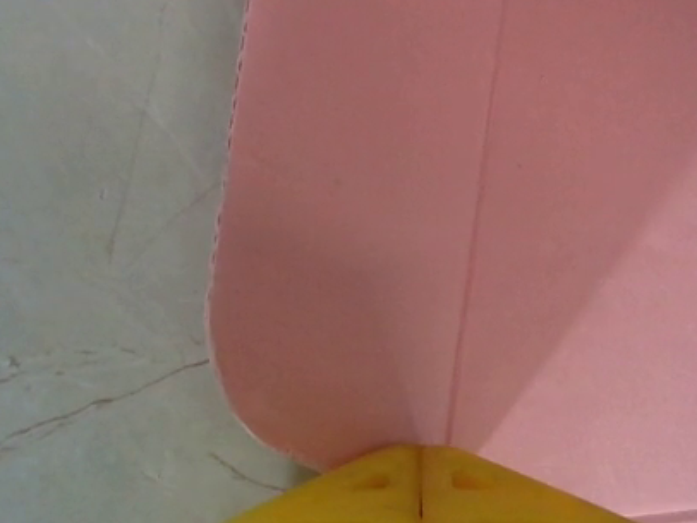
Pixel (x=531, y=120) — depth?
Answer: 9.8 cm
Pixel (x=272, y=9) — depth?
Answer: 8.2 cm
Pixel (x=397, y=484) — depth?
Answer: 7.9 cm
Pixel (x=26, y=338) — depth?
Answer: 7.5 cm
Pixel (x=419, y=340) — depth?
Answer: 9.4 cm
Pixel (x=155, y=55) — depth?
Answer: 7.7 cm
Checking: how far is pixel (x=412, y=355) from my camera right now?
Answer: 9.4 cm
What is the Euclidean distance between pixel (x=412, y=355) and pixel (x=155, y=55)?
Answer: 5.1 cm
